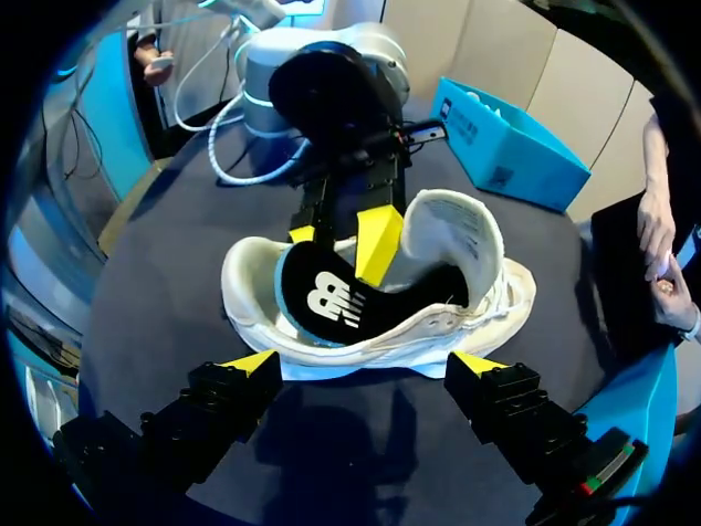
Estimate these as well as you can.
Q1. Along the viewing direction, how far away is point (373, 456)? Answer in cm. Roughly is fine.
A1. Somewhere near 15 cm.

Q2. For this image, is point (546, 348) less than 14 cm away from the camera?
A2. No.

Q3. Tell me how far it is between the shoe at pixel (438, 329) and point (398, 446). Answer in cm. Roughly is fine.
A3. 13 cm

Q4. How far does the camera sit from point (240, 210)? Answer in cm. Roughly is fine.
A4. I'd estimate 29 cm.

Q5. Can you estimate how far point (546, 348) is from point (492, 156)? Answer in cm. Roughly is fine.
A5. About 32 cm.

